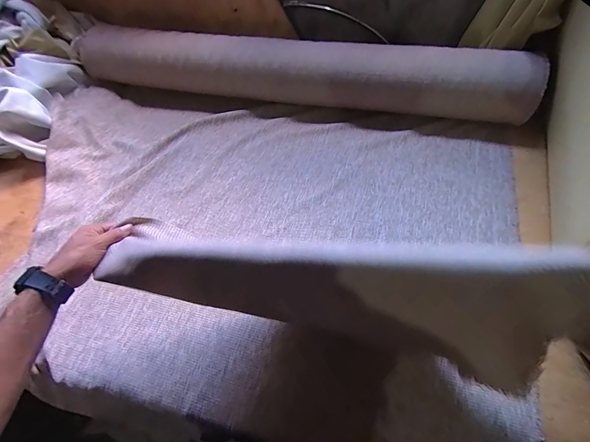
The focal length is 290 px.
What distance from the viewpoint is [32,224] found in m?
0.832

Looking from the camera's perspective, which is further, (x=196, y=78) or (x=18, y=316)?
(x=196, y=78)

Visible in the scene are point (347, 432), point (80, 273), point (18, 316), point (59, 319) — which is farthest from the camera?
point (59, 319)

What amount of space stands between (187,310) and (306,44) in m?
0.867

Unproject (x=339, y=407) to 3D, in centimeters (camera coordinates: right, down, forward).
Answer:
(8.3, 34.3, 53.7)

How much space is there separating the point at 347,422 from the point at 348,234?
41.1cm

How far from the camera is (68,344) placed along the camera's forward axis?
65.2cm

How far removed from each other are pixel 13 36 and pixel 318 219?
1260mm

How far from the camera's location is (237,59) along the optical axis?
99.9 cm

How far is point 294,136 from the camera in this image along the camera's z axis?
3.279 ft

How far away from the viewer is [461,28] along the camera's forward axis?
1047 mm

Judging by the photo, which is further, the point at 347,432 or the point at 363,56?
the point at 363,56

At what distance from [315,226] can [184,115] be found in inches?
27.22

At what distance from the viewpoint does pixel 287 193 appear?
2.821 feet

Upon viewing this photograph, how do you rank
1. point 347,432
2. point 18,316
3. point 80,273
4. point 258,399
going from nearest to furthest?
point 18,316 → point 80,273 → point 347,432 → point 258,399

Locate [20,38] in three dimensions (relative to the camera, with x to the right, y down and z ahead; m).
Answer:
(-0.977, -0.648, 1.038)

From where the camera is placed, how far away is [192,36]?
101.4cm

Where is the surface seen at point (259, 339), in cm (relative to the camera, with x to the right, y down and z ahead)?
(-7.7, 25.6, 63.2)

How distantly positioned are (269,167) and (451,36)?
0.848 meters

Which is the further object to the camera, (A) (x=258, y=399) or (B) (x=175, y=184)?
(B) (x=175, y=184)

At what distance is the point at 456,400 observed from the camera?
540 millimetres

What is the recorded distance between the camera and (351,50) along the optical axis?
3.034ft

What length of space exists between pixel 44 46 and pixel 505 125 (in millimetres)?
1563
